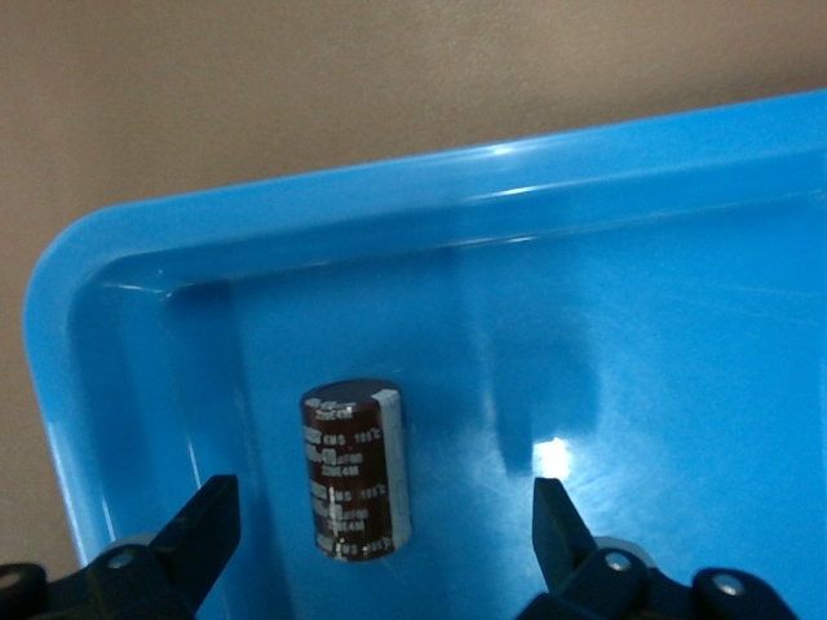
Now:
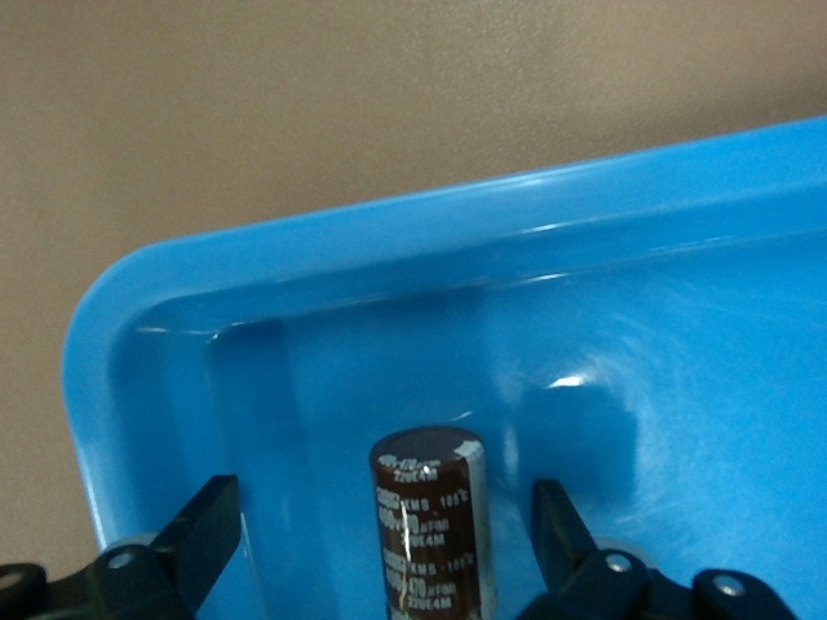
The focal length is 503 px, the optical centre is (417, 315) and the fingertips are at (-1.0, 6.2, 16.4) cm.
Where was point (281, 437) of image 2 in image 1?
[227, 387]
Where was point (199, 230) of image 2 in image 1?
[157, 198]
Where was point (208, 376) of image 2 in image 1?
[160, 332]
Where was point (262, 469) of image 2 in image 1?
[210, 418]
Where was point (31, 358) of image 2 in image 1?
out of view
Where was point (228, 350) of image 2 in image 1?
[179, 307]
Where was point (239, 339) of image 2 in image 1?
[190, 296]
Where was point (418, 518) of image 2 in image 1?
[335, 451]
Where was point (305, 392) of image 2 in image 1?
[250, 346]
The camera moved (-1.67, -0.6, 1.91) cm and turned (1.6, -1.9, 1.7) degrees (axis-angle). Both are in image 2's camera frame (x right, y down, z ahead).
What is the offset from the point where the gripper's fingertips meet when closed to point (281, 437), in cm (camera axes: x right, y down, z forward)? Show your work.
Match in image 1: (227, 387)
Lens distortion: small
Without the rotation = (227, 387) rotated by (-1.6, 1.9, -1.7) degrees = (247, 406)
Parallax in x = 247 - 281 = -34 px
Pixels from centre = 247 - 417 = -170 px
Depth = (focal length * move right - pixels from centre * move ahead) / parallax = (503 * (-1.67) - (-170) * 1.91) / (-34) = (-840.01 - (-324.7)) / (-34) = -515.31 / (-34) = 15.2 cm
Right of the camera = (x - centre x) * depth / focal length = (281 - 417) * 15.2 / 503 = -4.1 cm
Down from the camera = (y - centre y) * depth / focal length = (437 - 315) * 15.2 / 503 = 3.7 cm
Offset = (right, down, depth) - fingertips = (-4.1, 3.7, 15.2) - (-1.0, 6.2, 16.4) = (-3.1, -2.5, -1.2) cm
Between the fingers? no
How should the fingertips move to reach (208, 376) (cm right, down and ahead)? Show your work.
Match in image 1: (160, 332)
Lens distortion: small
Without the rotation = (160, 332) rotated by (-1.6, 1.9, -1.7) degrees = (181, 353)
Parallax in x = 181 - 208 = -27 px
Pixels from centre = 181 - 417 = -236 px
Depth = (focal length * move right - pixels from centre * move ahead) / parallax = (503 * (-1.67) - (-236) * 1.91) / (-27) = (-840.01 - (-450.76)) / (-27) = -389.25 / (-27) = 14.4 cm
Right of the camera = (x - centre x) * depth / focal length = (208 - 417) * 14.4 / 503 = -6.0 cm
Down from the camera = (y - centre y) * depth / focal length = (376 - 315) * 14.4 / 503 = 1.7 cm
Offset = (right, down, depth) - fingertips = (-6.0, 1.7, 14.4) - (-1.0, 6.2, 16.4) = (-5.0, -4.5, -2.0) cm
Between the fingers? no
